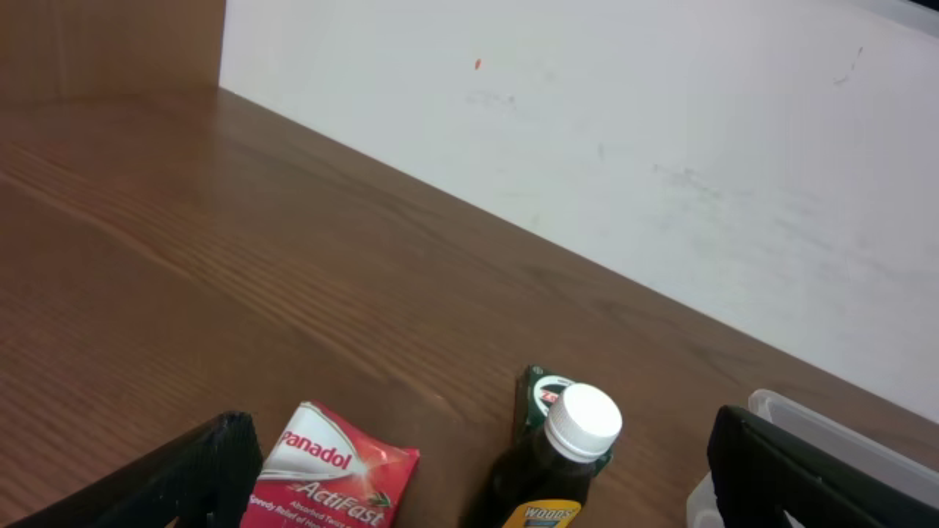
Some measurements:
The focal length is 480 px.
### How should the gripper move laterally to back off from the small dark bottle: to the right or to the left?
left

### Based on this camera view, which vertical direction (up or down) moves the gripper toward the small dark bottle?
down

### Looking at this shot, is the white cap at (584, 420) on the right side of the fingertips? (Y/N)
Y

